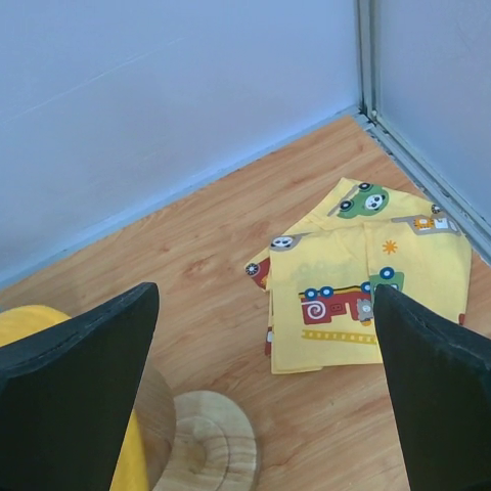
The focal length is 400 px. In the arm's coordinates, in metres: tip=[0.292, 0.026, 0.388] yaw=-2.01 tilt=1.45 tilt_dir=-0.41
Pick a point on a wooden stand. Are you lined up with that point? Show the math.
Wooden stand: at (206, 452)
Going straight down, the gripper lands at: (351, 436)
Error right in the picture ≈ -0.164 m
Error up in the picture ≈ -0.016 m
Picture right, in the arm's axes = (cos(yaw), sin(yaw)) = (cos(-2.01), sin(-2.01)) = (-0.425, -0.905)
Picture up, in the arm's axes = (-sin(yaw), cos(yaw)) = (0.905, -0.425)
Move = error right × picture right + error up × picture up = -0.164 × (-0.425, -0.905) + (-0.016) × (0.905, -0.425) = (0.055, 0.155) m
Goal = tip + move = (0.292, 0.026) + (0.055, 0.155) = (0.347, 0.181) m
Length of the move = √(0.055² + 0.155²) = 0.164 m
Lined up (within 0.02 m)? 0.164 ≥ 0.02, so no
